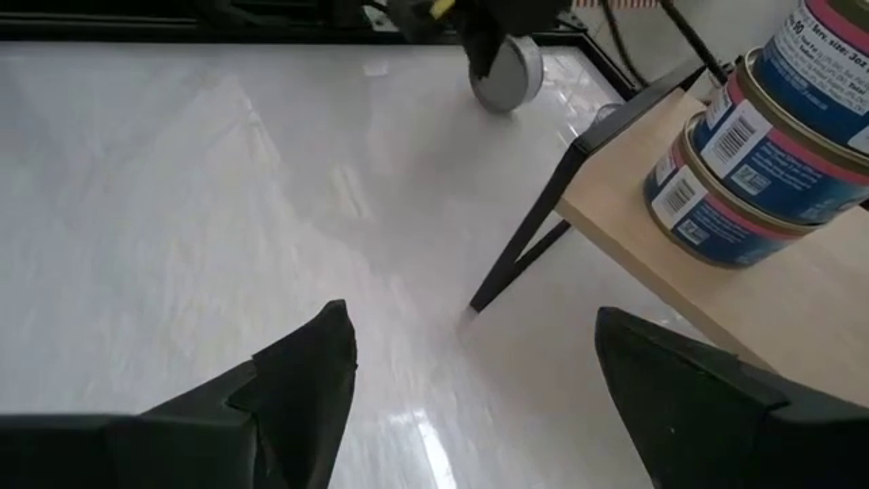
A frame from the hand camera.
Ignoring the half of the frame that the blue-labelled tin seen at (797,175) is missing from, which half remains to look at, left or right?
right
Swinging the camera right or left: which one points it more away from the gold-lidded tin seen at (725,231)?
left
